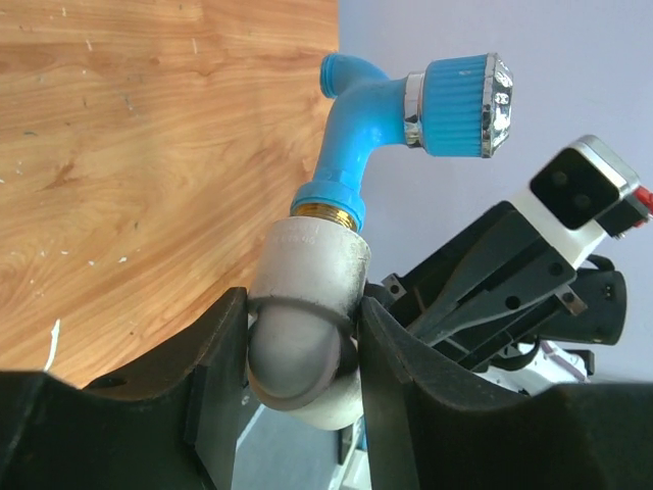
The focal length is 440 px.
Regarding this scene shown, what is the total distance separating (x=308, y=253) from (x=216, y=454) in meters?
0.07

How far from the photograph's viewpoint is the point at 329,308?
0.14 metres

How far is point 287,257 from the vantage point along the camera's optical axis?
0.463 ft

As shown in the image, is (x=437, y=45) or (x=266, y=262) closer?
(x=266, y=262)

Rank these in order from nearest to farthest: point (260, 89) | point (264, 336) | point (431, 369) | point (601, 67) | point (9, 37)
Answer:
point (431, 369) < point (264, 336) < point (9, 37) < point (260, 89) < point (601, 67)

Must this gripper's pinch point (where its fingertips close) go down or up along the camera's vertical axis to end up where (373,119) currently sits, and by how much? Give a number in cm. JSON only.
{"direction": "up", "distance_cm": 6.8}

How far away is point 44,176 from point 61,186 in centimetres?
1.2

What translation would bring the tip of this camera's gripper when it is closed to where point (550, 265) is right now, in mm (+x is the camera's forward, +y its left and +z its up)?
(104, -134, 8)

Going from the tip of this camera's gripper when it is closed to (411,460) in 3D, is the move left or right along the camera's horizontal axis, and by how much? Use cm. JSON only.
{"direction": "right", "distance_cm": 2.1}

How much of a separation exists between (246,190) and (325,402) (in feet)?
1.09

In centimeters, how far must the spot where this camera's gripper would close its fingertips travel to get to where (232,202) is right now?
28.7

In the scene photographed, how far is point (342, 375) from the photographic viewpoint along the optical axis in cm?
13.7

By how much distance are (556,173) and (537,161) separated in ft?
1.54

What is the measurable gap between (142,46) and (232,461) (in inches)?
11.02

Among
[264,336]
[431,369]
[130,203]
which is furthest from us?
[130,203]

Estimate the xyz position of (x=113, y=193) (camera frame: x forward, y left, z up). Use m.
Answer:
(0.279, 0.139, 0.034)

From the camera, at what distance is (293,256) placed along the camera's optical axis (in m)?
0.14

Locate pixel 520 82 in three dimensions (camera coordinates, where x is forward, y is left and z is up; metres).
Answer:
(0.653, -0.282, 0.237)

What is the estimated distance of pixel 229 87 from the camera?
393mm

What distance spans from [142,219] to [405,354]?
0.26 meters

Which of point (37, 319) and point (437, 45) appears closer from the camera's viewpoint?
point (37, 319)

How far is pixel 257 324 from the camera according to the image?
13.9 cm

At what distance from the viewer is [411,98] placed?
0.17 meters

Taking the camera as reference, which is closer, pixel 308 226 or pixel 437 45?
pixel 308 226

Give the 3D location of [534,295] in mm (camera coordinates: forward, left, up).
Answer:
(245, -113, -28)

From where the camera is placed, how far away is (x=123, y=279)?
294mm

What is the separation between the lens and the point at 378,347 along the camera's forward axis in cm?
10.0
